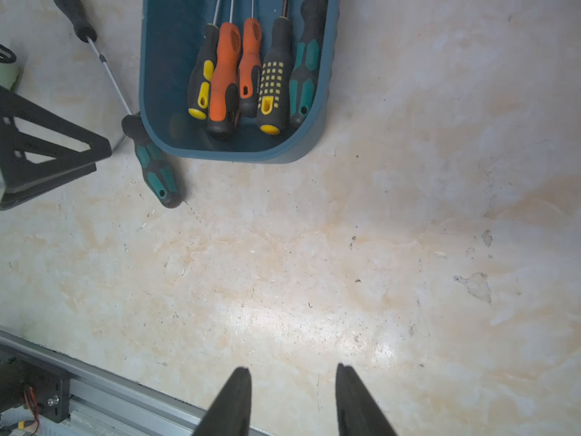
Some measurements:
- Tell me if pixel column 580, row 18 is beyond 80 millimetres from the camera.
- yes
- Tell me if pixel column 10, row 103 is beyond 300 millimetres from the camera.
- no
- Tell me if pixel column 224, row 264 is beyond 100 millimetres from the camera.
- yes
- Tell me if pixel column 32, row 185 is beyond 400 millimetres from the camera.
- no
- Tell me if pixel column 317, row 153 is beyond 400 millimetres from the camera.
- no
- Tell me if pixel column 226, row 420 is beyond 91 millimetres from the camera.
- no
